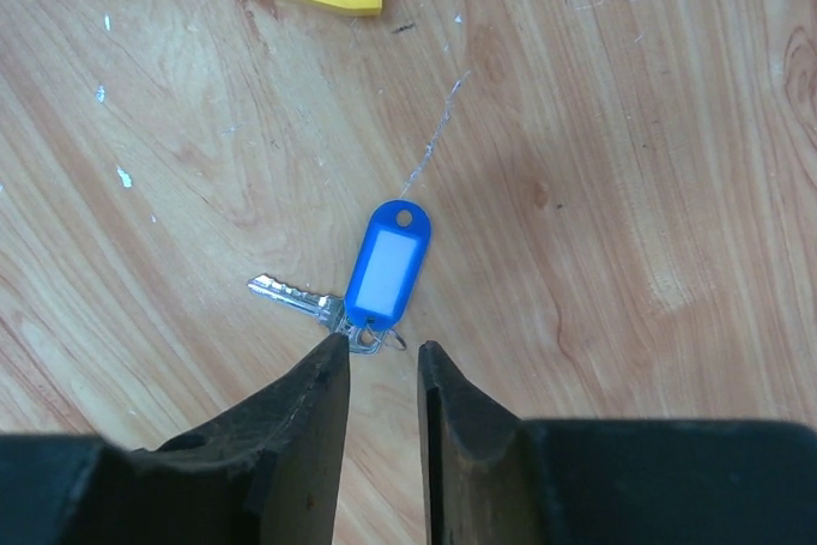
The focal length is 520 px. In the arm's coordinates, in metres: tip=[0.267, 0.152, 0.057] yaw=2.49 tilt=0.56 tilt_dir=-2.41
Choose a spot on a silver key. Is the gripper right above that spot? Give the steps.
Silver key: pixel (320, 306)
Where the gripper would land: (374, 301)
Error right in the image ≈ -0.020 m
Error up in the image ≈ -0.002 m
Image right, in the arm's axes = (cos(yaw), sin(yaw)) = (cos(2.49), sin(2.49)) = (-0.795, 0.606)
Image up, in the arm's axes = (-sin(yaw), cos(yaw)) = (-0.606, -0.795)
Move = error right × image right + error up × image up = -0.020 × (-0.795, 0.606) + (-0.002) × (-0.606, -0.795) = (0.017, -0.011) m
New position = tip + move = (0.267, 0.152) + (0.017, -0.011) = (0.284, 0.141) m
Length of the move = √(0.017² + (-0.011)²) = 0.02025 m
Lined up (within 0.02 m)? 0.02025 ≥ 0.02, so no
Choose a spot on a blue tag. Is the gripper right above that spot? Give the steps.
Blue tag: pixel (398, 232)
Where the gripper would land: (374, 301)
Error right in the image ≈ 0.009 m
Error up in the image ≈ 0.024 m
Image right, in the arm's axes = (cos(yaw), sin(yaw)) = (cos(2.49), sin(2.49)) = (-0.795, 0.606)
Image up, in the arm's axes = (-sin(yaw), cos(yaw)) = (-0.606, -0.795)
Move = error right × image right + error up × image up = 0.009 × (-0.795, 0.606) + 0.024 × (-0.606, -0.795) = (-0.022, -0.014) m
New position = tip + move = (0.267, 0.152) + (-0.022, -0.014) = (0.245, 0.138) m
Length of the move = √((-0.022)² + (-0.014)²) = 0.026 m
Lined up (within 0.02 m)? 0.026 ≥ 0.02, so no
